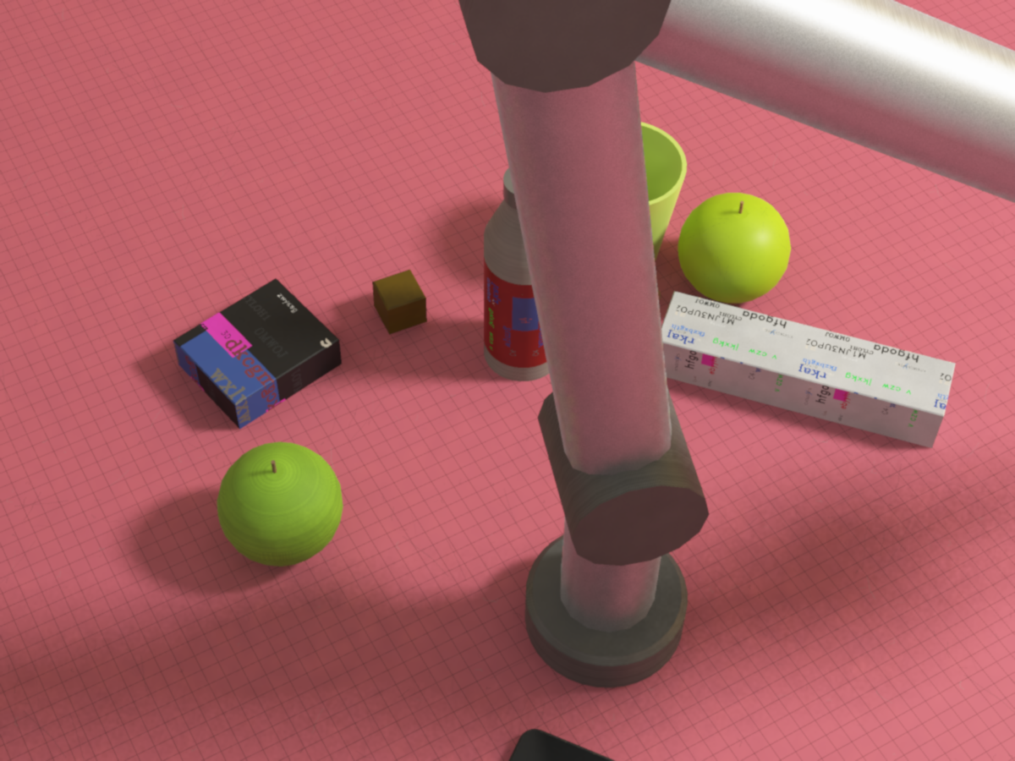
1. Please compute the straight-line distance between the box seen at x=258, y=353 and the block seen at x=399, y=301.
A) 14.5 centimeters B) 10.2 centimeters
B
2. What is the distance between the camera and the box seen at x=258, y=353?
A) 111.7 centimeters B) 217.7 centimeters C) 424.2 centimeters D) 826.6 centimeters
A
3. Figure out the depth difference between point x=491, y=500 and the closer point x=582, y=435
A) 14.7 centimeters B) 24.9 centimeters
B
4. Is point x=156, y=59 at a shallower depth than point x=715, y=393?
A) Yes B) No
B
5. Give me the direct distance from point x=589, y=634 to point x=156, y=59.
A) 268.8 centimeters B) 62.2 centimeters C) 29.9 centimeters D) 129.3 centimeters
B
6. Find the depth of the block seen at x=399, y=301.
A) 114.6 centimeters B) 72.1 centimeters
A
